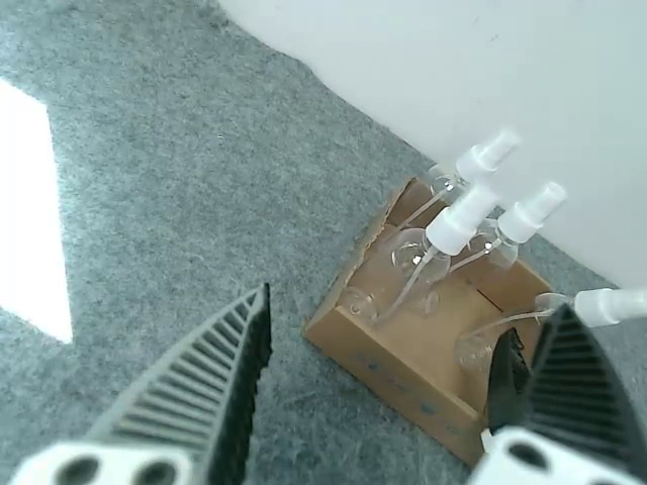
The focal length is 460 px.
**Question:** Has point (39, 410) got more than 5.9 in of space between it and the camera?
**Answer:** yes

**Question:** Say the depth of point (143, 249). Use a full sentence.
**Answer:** The camera sees point (143, 249) at a depth of 12.2 in.

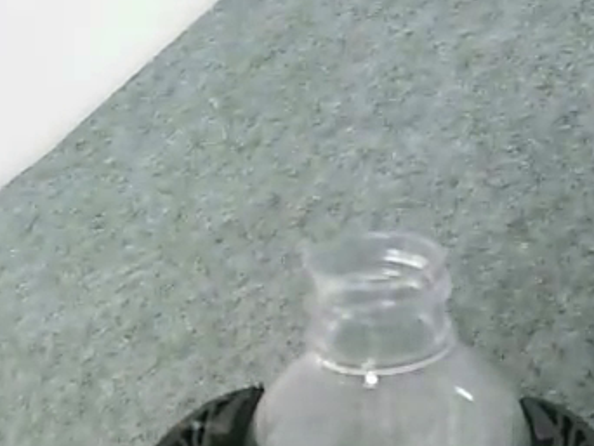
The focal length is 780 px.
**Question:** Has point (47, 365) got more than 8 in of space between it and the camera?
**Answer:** yes

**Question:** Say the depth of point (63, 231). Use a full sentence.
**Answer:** The camera sees point (63, 231) at a depth of 17.8 in.

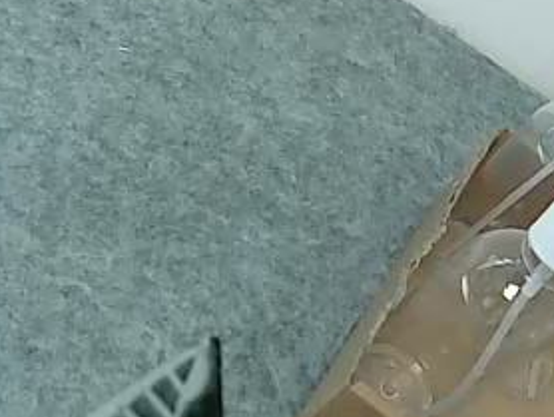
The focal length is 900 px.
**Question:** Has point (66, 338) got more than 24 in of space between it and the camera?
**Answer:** no

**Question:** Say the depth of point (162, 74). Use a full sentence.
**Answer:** The camera sees point (162, 74) at a depth of 15.7 in.

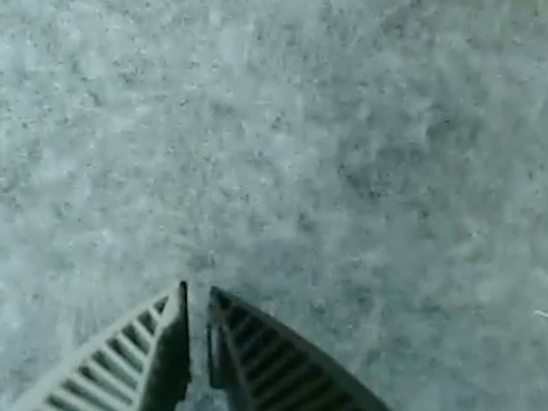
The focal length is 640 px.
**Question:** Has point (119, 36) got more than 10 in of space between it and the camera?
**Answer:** no

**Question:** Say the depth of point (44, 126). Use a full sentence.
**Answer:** The camera sees point (44, 126) at a depth of 7.0 in.

